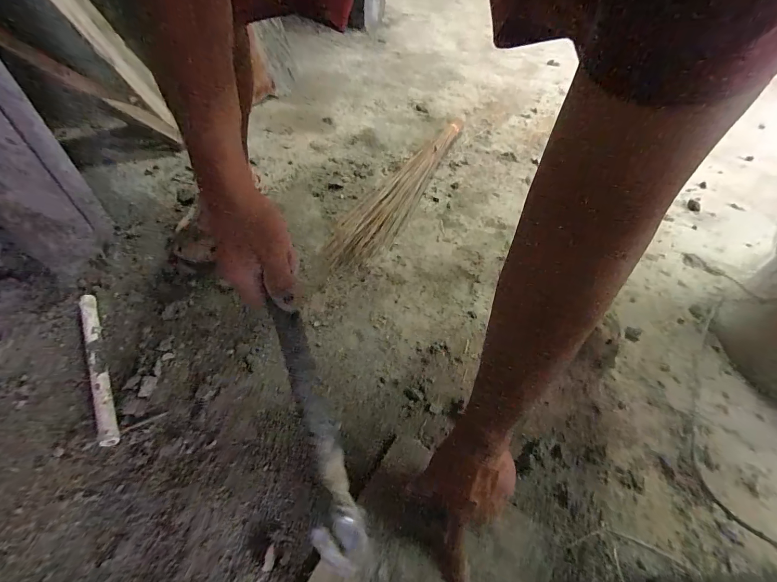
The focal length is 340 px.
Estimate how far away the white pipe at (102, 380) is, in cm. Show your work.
Edge pixels: (87, 294), (110, 446)
True span: about 23.4 cm
Span in the image = sqrt((110 - 87)^2 + (446 - 294)^2) = 154 px
Distance from the camera = focal length * true span / span in the image = 340 * 23.4 / 154 = 51.7 cm
